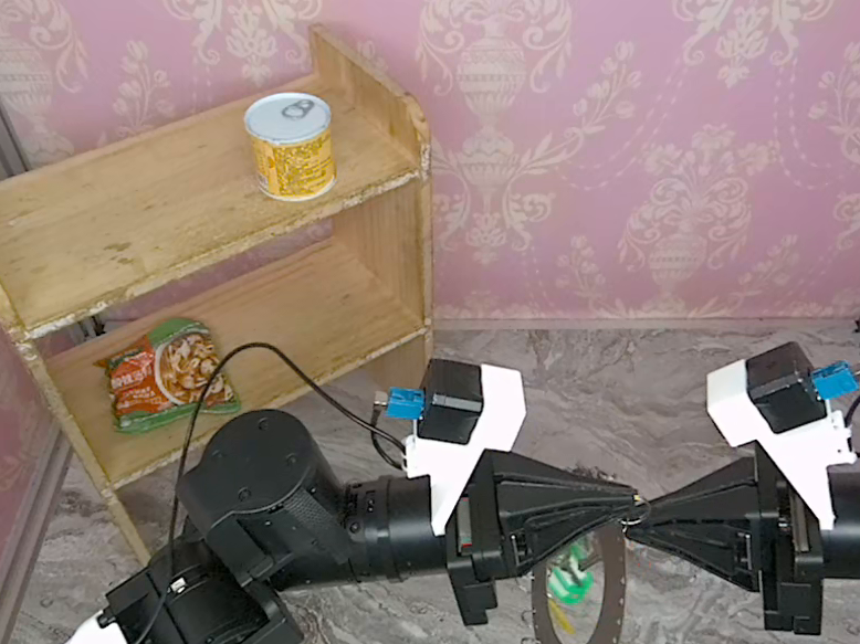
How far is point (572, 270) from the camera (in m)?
1.200
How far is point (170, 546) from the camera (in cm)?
47.1
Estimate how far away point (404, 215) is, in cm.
85.2
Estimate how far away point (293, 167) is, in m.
0.713
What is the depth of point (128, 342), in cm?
92.0
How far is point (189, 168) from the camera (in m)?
0.773
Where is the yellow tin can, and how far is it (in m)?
(292, 137), 0.701 m
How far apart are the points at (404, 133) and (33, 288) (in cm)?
35.0
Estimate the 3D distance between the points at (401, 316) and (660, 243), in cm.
43.6
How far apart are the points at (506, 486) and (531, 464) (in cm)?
2.3
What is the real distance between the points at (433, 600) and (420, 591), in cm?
1.9
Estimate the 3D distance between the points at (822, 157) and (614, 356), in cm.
37.3
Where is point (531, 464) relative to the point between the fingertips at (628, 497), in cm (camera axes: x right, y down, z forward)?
-5.4, -1.9, -0.6
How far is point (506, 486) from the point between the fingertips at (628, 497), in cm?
7.2
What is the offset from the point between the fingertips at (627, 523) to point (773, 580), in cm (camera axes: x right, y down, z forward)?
7.0, 2.5, -3.7
